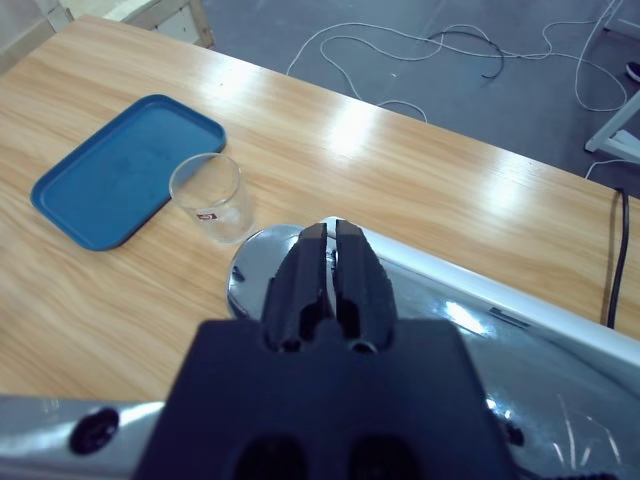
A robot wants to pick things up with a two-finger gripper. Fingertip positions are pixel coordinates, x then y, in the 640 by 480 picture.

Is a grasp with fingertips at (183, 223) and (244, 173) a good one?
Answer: Yes

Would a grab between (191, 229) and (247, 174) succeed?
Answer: Yes

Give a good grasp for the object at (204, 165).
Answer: [[174, 215], [251, 177]]

